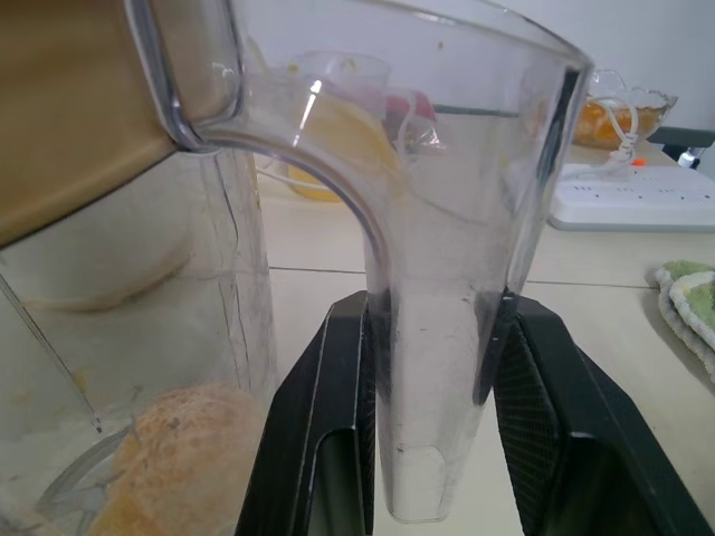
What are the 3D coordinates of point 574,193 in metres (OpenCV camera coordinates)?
(0.196, -0.067, 0.393)

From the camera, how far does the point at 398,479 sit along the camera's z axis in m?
0.101

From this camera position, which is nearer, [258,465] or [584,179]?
[258,465]

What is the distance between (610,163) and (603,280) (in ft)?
0.555

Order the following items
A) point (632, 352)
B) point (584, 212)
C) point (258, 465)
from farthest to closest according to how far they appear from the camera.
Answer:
point (584, 212) > point (632, 352) > point (258, 465)

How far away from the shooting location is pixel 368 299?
0.082m

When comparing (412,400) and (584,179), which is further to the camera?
(584,179)

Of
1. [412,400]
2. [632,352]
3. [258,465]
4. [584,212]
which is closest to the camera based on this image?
[258,465]

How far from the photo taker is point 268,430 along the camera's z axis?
2.39 inches

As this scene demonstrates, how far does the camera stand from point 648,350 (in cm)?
27.5

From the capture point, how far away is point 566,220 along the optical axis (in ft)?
1.247

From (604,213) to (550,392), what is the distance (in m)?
0.379

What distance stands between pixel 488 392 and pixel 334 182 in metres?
0.049

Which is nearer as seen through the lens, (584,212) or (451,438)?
(451,438)

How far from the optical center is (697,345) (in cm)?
26.9

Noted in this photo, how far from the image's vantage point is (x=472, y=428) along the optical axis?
0.304 feet

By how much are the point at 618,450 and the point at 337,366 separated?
38 millimetres

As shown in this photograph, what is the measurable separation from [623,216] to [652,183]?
0.077m

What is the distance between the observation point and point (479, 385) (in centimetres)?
8.2

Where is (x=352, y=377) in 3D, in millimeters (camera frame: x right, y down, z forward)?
(0, 16, 64)

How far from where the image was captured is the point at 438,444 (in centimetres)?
9.2

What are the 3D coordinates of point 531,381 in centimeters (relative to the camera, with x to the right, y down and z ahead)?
(2.6, 1.7, 6.6)
